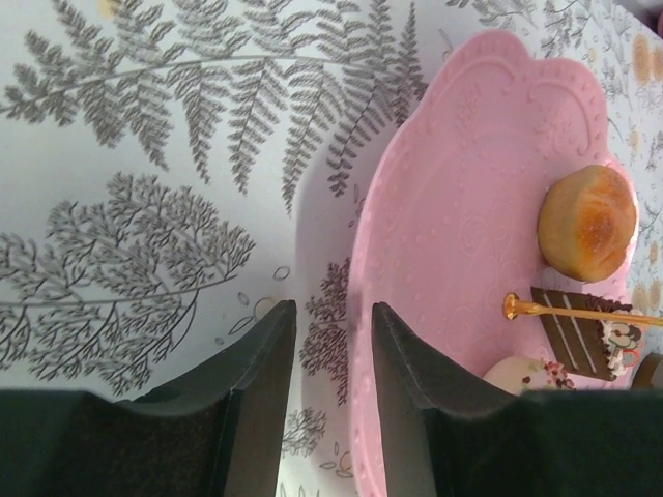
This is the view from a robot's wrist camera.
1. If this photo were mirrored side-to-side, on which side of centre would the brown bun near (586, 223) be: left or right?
left
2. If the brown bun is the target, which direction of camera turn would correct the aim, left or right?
right
